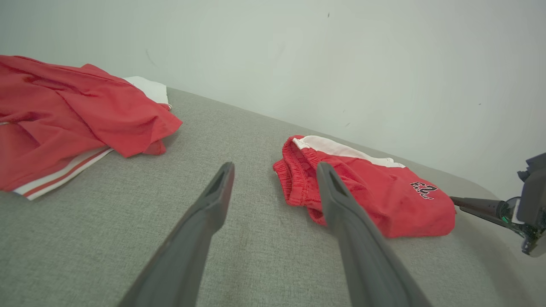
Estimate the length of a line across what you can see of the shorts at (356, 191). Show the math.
True size ≈ 25.5 cm
Edge pixels: (273, 165), (454, 222)
Apparent size = √((454 - 273)² + (222 - 165)²) = 190 px
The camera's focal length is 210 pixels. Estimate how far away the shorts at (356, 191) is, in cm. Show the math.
Distance = focal length · true size / apparent size = 210 · 25.5 / 190 = 28.2 cm
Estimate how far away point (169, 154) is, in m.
0.25
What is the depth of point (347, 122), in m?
0.63
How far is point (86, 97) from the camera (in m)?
0.24
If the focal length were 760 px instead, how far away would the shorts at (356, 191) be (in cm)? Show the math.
Distance = focal length · true size / apparent size = 760 · 25.5 / 190 = 102.0 cm
